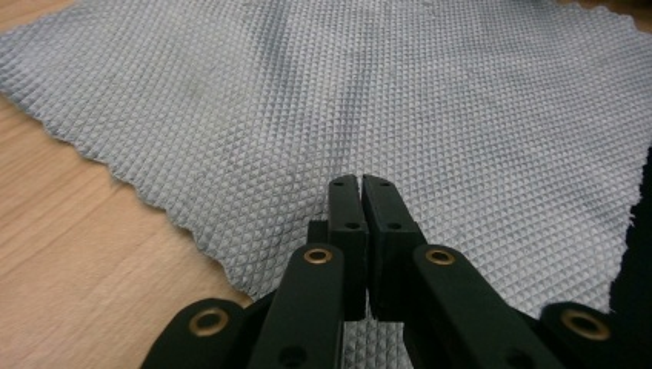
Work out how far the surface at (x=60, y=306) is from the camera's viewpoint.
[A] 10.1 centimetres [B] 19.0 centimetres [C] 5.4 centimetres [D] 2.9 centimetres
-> [A]
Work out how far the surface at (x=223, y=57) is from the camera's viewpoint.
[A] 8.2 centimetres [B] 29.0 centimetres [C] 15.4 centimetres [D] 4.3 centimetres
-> [C]
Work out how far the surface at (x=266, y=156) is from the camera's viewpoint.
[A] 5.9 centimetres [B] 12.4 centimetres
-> [B]
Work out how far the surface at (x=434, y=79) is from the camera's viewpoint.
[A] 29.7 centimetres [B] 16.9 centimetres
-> [B]
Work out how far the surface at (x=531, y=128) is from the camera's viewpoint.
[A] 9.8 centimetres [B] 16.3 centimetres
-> [B]
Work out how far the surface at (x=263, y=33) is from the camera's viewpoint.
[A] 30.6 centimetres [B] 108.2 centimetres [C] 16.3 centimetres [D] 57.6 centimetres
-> [C]
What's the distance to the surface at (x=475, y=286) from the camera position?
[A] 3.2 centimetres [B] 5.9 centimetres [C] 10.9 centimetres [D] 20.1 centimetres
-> [B]
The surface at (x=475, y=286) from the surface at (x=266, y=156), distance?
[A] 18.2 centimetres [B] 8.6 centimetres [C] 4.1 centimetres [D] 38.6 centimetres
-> [B]
